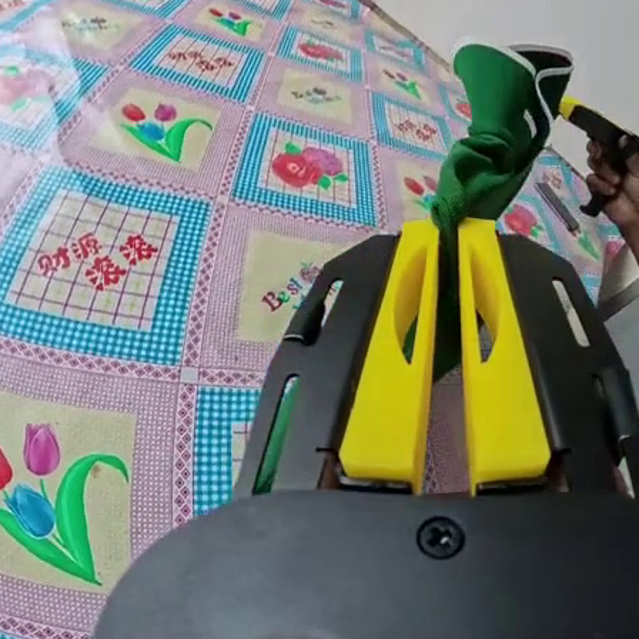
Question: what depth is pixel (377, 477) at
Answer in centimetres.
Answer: 6.9 centimetres.

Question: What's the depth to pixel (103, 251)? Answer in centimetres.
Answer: 44.6 centimetres.

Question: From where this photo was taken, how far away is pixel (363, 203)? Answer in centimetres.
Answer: 66.0 centimetres.

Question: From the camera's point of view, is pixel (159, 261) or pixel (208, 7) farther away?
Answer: Pixel (208, 7).

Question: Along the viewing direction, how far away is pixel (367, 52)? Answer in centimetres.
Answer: 105.5 centimetres.

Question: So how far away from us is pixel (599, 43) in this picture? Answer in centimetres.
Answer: 85.0 centimetres.

